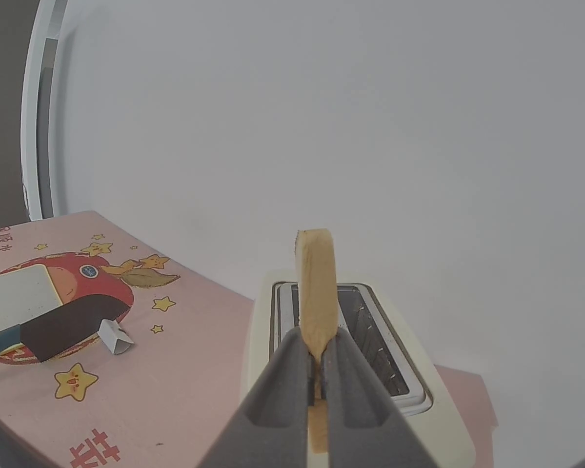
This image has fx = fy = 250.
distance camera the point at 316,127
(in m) Approx. 0.326 meters.
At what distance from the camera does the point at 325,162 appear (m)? Approx. 0.332 meters.
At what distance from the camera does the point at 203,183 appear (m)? Approx. 0.465 meters.
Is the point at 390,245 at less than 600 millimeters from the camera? Yes.
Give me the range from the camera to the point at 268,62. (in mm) Approx. 337 millimeters.
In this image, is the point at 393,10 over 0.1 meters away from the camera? Yes.
